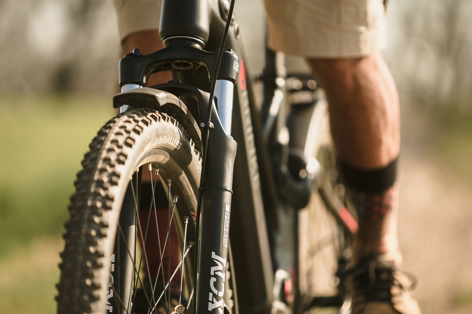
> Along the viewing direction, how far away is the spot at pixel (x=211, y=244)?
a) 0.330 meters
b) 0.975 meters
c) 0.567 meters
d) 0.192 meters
b) 0.975 meters
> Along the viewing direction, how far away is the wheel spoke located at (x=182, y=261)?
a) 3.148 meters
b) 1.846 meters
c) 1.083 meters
c) 1.083 meters
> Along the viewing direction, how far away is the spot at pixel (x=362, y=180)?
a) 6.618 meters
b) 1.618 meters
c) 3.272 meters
b) 1.618 meters
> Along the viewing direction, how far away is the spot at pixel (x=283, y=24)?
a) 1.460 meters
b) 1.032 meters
a) 1.460 meters
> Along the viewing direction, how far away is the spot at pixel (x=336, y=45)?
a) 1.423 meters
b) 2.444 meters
a) 1.423 meters
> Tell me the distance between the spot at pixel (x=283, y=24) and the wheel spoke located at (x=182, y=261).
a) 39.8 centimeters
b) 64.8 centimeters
b) 64.8 centimeters
